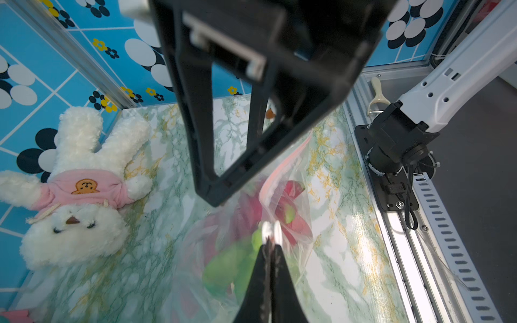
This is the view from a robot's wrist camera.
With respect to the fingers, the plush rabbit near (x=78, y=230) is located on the left.
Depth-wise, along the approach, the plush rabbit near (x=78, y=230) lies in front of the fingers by 16.6cm.
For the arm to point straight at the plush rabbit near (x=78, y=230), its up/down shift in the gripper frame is 17.4cm down.
